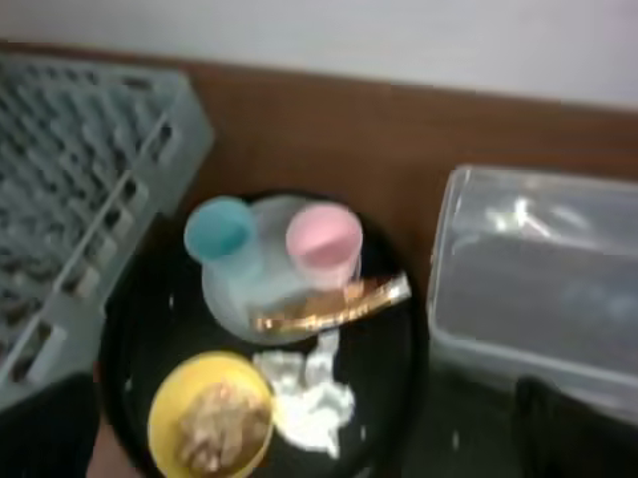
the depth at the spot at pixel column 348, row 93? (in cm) It's roughly 65 cm from the lens.
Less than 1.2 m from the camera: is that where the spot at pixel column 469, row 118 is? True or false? true
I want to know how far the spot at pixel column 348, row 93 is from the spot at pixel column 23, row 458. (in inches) ~25 in
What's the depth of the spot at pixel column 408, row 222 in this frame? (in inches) Roughly 21 in.
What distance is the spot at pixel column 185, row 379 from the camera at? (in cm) Roughly 43 cm.
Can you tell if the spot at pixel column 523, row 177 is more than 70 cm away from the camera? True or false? false
